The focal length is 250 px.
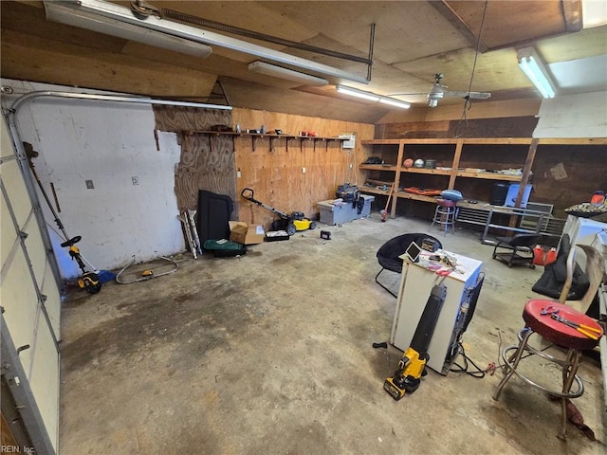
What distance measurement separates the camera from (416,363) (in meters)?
1.78

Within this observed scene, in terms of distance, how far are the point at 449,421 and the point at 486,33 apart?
314cm

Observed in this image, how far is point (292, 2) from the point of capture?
72.4 inches

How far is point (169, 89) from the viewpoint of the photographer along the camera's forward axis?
3.40 m

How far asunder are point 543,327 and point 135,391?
2.78 m

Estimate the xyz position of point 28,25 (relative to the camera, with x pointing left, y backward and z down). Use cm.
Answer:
(230, -209, -170)

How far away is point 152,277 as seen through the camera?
333cm

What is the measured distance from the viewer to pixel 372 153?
24.0ft

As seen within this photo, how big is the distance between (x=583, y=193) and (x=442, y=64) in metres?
3.75

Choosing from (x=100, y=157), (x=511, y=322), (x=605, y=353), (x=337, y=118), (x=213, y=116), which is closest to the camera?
(x=605, y=353)

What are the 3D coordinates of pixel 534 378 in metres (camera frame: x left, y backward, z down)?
(-1.82, -1.96, 1.19)

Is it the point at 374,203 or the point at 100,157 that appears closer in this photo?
the point at 100,157

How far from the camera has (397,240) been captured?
9.96 feet

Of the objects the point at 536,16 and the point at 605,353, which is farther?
the point at 536,16

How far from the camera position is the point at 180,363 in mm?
2047

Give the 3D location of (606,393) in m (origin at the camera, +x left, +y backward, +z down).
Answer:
(-1.57, -1.30, 0.86)

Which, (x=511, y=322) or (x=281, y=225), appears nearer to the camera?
(x=511, y=322)

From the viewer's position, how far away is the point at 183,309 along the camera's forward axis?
2.71 m

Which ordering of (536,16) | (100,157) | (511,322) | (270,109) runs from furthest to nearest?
1. (270,109)
2. (100,157)
3. (511,322)
4. (536,16)

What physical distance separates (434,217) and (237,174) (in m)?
4.50

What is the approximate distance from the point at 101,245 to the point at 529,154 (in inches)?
274

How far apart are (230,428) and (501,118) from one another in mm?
6677

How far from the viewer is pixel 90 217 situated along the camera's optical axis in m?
3.21
